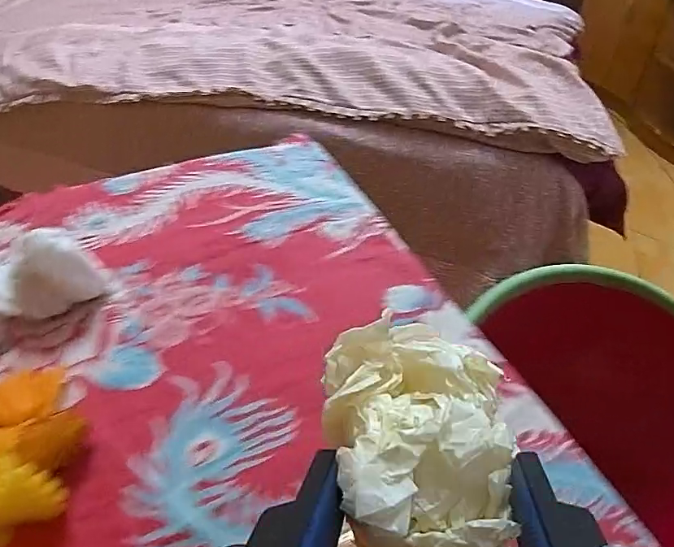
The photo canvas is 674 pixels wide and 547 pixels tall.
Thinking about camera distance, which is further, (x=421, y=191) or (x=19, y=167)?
(x=19, y=167)

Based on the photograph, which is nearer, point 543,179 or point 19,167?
point 543,179

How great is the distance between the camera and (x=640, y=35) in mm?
2100

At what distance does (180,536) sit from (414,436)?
12.5 centimetres

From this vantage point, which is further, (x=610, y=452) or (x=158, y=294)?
(x=610, y=452)

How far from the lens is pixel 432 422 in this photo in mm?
111

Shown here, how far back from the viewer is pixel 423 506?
0.101 m

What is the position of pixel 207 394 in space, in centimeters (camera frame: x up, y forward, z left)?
(-5.6, 22.9, 6.3)

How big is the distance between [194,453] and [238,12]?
126.5cm

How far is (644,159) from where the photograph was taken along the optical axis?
6.364 ft

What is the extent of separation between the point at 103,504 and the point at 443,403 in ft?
0.521

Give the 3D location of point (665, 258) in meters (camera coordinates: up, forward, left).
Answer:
(0.077, 1.345, -1.031)

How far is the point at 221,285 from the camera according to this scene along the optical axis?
0.946 ft

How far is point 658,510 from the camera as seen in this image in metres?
0.337

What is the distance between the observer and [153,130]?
2.730 feet

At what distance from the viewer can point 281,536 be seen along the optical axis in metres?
0.081

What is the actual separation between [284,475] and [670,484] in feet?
1.150

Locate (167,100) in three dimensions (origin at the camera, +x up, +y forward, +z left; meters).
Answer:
(0.304, 0.806, 0.303)

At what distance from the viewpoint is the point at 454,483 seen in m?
0.104

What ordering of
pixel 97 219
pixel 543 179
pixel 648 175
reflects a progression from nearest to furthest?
1. pixel 97 219
2. pixel 543 179
3. pixel 648 175

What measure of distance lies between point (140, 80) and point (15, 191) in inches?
22.39

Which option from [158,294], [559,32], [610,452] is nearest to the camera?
[158,294]

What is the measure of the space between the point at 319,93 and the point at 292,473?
26.25 inches
